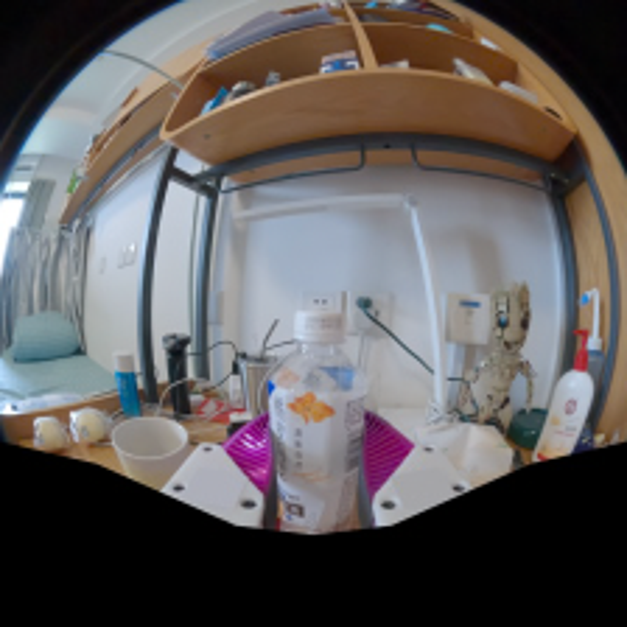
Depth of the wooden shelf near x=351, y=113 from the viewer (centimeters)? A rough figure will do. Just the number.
27
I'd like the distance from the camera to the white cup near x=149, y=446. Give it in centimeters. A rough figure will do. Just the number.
20
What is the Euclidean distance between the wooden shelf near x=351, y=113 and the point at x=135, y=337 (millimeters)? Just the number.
939
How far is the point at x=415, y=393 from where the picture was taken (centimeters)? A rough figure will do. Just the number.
42
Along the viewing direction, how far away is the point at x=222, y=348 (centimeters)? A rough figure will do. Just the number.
56
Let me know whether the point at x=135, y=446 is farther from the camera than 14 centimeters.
Yes
